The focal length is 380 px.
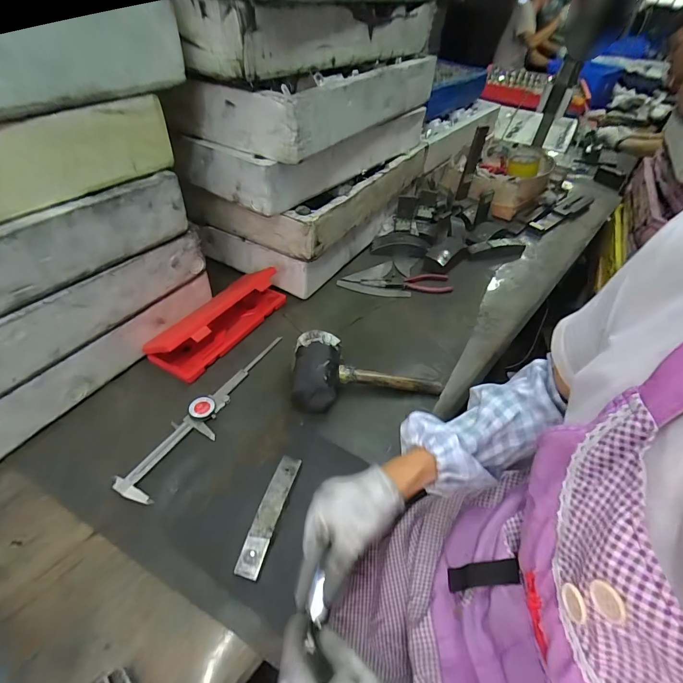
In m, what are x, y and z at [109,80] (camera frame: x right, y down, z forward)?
(-0.266, -0.299, 0.430)

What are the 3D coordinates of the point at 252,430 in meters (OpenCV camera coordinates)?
(-0.128, 0.128, 0.540)

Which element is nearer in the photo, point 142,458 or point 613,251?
point 142,458

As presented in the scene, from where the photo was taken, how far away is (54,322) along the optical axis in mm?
467

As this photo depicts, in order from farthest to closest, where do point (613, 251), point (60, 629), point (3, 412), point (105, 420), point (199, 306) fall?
point (613, 251)
point (199, 306)
point (105, 420)
point (3, 412)
point (60, 629)

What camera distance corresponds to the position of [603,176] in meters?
1.57

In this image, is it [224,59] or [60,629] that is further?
[224,59]

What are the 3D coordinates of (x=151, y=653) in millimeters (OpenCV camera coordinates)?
(-184, 302, 362)

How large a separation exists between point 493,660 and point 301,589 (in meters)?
0.19

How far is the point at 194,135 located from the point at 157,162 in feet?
0.51

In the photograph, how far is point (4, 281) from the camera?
406 mm

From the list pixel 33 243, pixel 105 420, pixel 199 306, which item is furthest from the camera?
pixel 199 306

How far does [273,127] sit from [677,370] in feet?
1.77

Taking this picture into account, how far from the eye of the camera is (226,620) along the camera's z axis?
388 mm

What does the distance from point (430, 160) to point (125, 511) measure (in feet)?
3.61

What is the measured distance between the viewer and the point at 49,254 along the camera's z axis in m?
0.43

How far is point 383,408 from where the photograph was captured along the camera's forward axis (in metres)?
0.60

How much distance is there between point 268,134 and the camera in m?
0.56

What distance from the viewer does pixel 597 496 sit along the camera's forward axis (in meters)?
0.23

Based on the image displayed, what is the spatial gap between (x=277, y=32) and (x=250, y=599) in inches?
27.96

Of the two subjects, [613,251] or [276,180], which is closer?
[276,180]

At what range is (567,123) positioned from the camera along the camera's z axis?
1.84 meters

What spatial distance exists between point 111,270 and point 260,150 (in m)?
0.28
